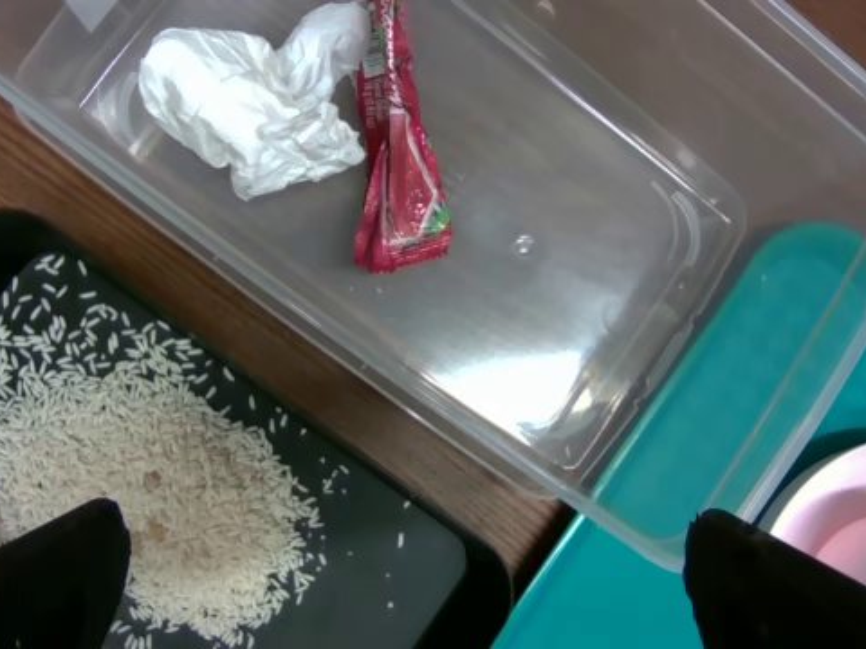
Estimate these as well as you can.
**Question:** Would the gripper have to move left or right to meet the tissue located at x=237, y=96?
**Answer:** left

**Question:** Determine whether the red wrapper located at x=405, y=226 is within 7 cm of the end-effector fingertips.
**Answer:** no

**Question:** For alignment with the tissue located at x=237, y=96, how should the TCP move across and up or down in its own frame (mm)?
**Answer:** 65 left, then 53 up

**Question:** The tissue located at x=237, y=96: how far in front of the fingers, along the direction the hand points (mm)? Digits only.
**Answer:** 165

